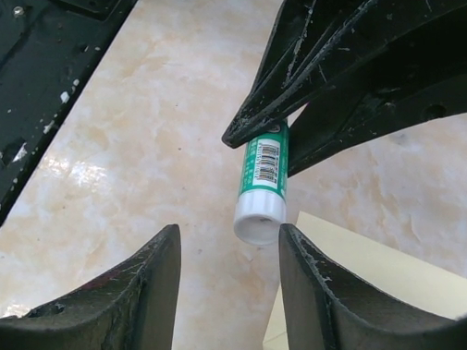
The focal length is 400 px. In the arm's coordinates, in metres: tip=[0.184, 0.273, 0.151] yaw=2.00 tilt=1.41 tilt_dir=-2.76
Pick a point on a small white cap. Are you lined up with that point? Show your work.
Small white cap: pixel (261, 208)
Spot straight below the gripper: (230, 236)
Gap right in the picture ≈ 0.008 m
Gap up in the picture ≈ 0.007 m
Picture right, in the arm's axes = (cos(yaw), sin(yaw)) = (cos(2.00), sin(2.00)) = (-0.416, 0.909)
Picture up, in the arm's axes = (-sin(yaw), cos(yaw)) = (-0.909, -0.416)
Move = gap right · picture right + gap up · picture up = 0.008 · (-0.416, 0.909) + 0.007 · (-0.909, -0.416) = (-0.010, 0.004) m
Goal = tip + move = (0.184, 0.273) + (-0.010, 0.004) = (0.174, 0.277) m
Distance to move = √((-0.010)² + 0.004²) = 0.011 m
Lined up (within 0.02 m)? 0.011 < 0.02, so yes
